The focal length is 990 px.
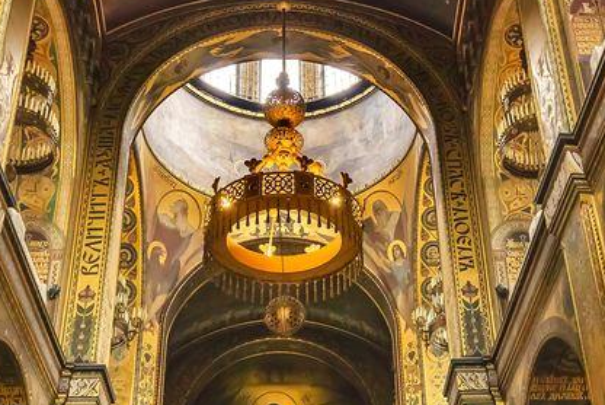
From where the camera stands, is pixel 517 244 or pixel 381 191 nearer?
pixel 517 244

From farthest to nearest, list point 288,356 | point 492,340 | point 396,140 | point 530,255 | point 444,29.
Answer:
1. point 288,356
2. point 396,140
3. point 444,29
4. point 492,340
5. point 530,255

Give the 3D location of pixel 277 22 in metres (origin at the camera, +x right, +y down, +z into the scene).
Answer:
(-0.32, -2.33, 13.00)

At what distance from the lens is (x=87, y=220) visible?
11.6 meters

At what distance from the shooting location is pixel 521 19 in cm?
975

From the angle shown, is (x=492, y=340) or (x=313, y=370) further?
(x=313, y=370)

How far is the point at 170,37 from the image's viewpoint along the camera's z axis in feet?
43.1

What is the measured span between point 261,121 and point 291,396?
266 inches

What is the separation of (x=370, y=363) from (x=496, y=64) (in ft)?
35.4

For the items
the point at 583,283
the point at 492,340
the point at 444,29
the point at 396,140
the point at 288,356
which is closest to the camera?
the point at 583,283

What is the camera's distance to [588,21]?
8.19 meters

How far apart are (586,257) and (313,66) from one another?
12.1 metres

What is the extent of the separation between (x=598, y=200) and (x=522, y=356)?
8.17 ft

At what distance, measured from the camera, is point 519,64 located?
438 inches

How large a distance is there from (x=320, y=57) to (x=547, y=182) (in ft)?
18.9

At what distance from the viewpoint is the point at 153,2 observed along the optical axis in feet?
42.9

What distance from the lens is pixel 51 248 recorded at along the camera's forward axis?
35.5ft

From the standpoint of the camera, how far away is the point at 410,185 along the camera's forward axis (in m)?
16.3

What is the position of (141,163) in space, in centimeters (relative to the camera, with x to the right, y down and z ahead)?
(-260, -61, 1613)

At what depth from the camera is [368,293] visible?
18604 mm

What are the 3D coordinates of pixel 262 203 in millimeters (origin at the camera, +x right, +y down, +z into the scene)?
(-291, 10, 7255)

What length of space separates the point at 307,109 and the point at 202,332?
5.66m

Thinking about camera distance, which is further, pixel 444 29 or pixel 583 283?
pixel 444 29
